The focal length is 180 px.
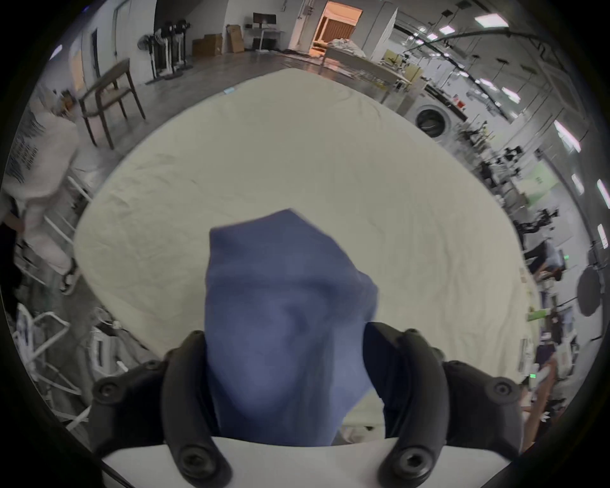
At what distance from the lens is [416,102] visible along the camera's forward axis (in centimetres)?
119.4

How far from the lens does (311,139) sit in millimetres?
354

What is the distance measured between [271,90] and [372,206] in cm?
49.4

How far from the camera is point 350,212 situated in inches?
11.61

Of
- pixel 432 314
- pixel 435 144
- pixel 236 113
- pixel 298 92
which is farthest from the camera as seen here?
pixel 435 144

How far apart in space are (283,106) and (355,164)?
26.9 cm

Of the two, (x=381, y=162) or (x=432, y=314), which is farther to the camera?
(x=381, y=162)

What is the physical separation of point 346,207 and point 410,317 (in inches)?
8.43

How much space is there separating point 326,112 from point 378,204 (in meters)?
0.338

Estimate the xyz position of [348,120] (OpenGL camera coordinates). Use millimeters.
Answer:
(127, 374, -449)

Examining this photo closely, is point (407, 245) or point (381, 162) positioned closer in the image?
point (407, 245)

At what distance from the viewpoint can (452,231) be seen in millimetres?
371

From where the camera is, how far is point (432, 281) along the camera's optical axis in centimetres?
28.5

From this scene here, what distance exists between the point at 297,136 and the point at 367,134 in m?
0.235

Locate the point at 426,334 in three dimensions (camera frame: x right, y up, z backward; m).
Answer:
(0.210, -0.156, -0.241)

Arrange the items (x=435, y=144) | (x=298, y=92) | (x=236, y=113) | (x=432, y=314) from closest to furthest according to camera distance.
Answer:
(x=432, y=314), (x=236, y=113), (x=298, y=92), (x=435, y=144)

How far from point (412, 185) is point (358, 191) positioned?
0.195m

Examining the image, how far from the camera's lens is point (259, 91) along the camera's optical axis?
1.348 ft

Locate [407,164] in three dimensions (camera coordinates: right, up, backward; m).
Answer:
(0.294, 0.233, -0.434)

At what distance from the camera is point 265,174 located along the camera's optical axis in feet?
0.939

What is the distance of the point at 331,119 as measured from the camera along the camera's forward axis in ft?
1.391

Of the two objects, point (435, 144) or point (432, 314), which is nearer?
point (432, 314)

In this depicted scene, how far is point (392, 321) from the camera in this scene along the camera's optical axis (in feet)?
0.776
